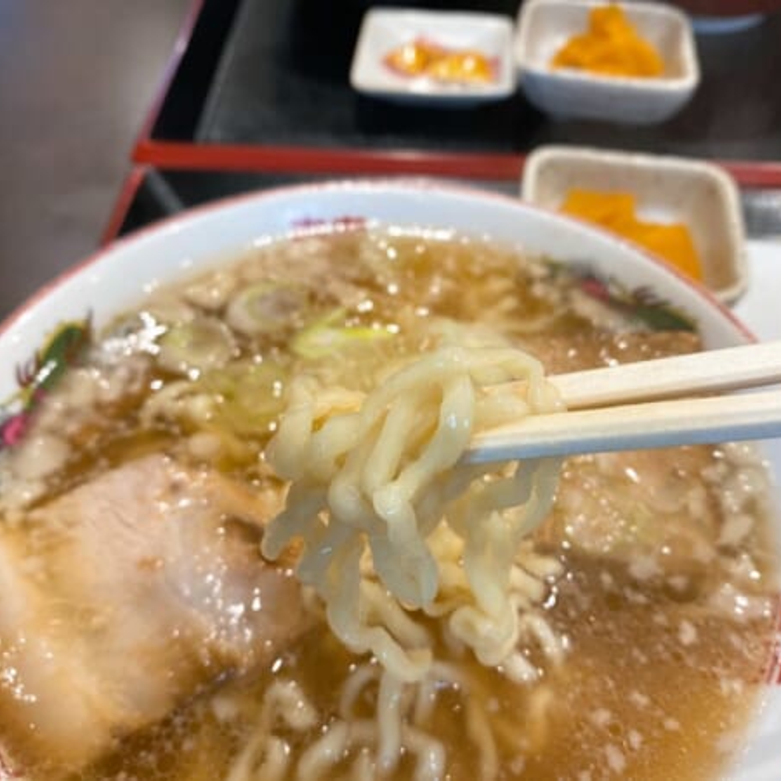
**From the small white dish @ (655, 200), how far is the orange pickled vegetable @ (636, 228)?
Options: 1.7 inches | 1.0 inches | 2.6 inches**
1.0 inches

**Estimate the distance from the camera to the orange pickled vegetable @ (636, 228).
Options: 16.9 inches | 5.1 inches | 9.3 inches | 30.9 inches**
16.9 inches

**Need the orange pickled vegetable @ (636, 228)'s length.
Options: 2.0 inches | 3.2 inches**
2.0 inches

